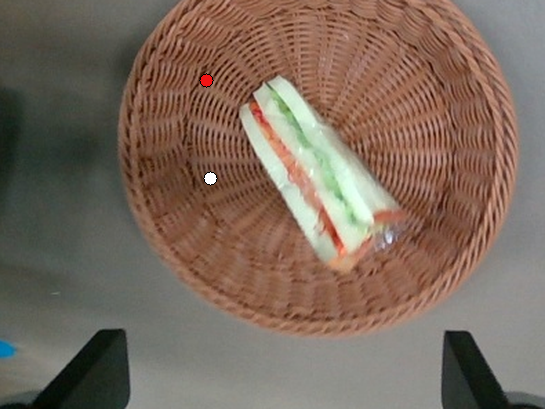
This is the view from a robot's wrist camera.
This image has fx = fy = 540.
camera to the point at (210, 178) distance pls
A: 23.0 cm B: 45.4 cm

B

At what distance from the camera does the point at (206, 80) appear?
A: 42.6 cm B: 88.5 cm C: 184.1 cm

A

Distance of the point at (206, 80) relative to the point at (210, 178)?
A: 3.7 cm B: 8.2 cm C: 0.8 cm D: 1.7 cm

B

